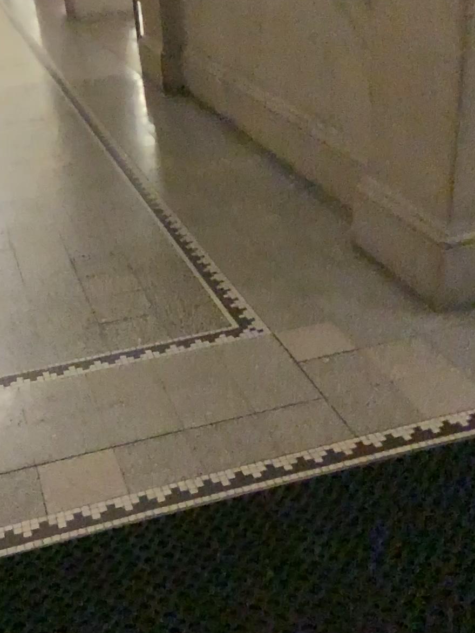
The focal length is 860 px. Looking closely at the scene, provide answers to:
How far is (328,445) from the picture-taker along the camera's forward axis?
214 centimetres

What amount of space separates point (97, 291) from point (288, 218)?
3.00 ft

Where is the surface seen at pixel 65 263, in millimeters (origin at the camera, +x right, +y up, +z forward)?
(-653, 202, 3237)

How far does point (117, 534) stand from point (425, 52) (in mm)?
1635

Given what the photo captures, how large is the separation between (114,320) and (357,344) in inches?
31.6

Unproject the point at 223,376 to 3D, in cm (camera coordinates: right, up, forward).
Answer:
(-4, -17, 246)

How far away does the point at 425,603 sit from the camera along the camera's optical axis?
1.68m

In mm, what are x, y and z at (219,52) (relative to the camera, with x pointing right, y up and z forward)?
(-102, 1449, 4778)

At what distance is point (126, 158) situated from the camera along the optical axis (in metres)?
4.32

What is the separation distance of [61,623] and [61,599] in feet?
0.22

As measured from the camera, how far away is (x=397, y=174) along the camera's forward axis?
2894mm

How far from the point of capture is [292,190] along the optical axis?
3801 mm

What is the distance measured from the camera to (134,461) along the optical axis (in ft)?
6.98

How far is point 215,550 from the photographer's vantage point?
72.5 inches

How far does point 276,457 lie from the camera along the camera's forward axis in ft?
6.92

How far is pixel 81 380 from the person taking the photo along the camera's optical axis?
2.48 meters
